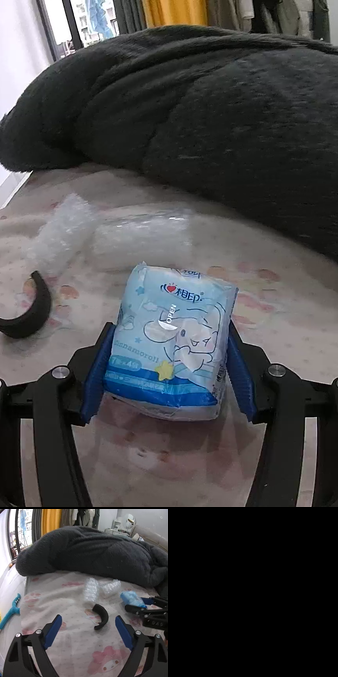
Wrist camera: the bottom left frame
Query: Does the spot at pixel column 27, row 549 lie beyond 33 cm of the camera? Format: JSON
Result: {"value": false}
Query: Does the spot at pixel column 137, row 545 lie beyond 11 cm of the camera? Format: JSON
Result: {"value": true}
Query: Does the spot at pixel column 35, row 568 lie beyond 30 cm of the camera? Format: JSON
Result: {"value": false}
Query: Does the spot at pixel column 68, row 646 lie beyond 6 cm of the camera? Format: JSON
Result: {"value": true}
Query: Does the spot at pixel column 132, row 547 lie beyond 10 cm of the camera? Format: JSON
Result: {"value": true}
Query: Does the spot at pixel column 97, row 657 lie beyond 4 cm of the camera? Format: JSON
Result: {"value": true}
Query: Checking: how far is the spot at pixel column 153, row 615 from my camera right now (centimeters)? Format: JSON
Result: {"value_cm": 8.7}
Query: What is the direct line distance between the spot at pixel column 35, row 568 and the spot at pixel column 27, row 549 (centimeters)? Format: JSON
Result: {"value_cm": 6.9}
